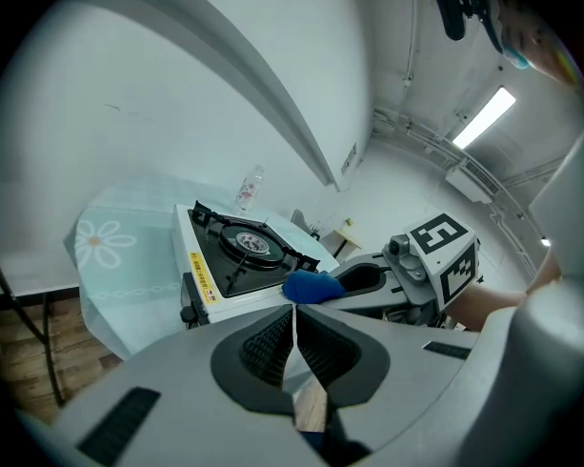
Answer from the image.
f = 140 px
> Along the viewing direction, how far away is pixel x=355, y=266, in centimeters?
It's about 18.5 centimeters away.
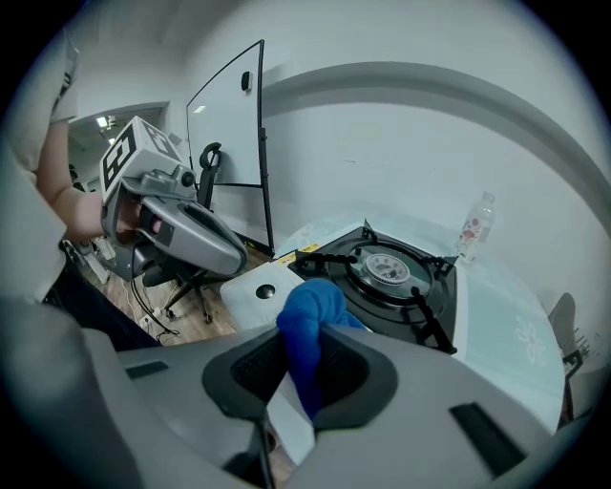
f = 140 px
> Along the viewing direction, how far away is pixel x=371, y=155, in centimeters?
It's about 65.9 centimeters away.
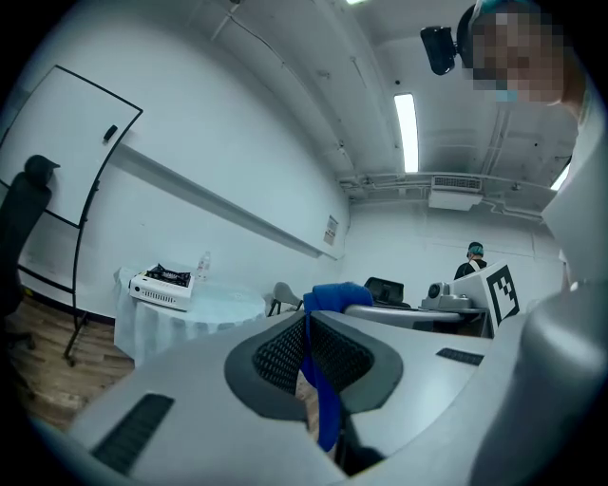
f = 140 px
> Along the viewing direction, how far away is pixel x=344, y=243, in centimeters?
It's about 335.5 centimeters away.
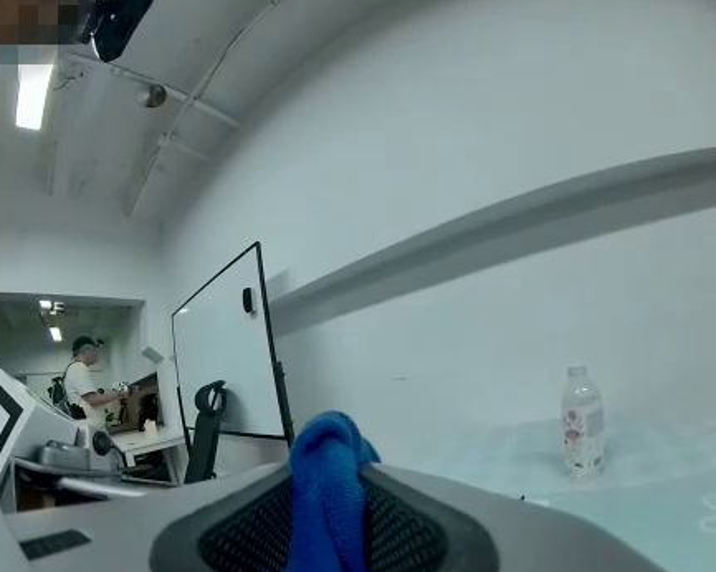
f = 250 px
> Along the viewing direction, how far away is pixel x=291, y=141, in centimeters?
It's about 136.0 centimeters away.
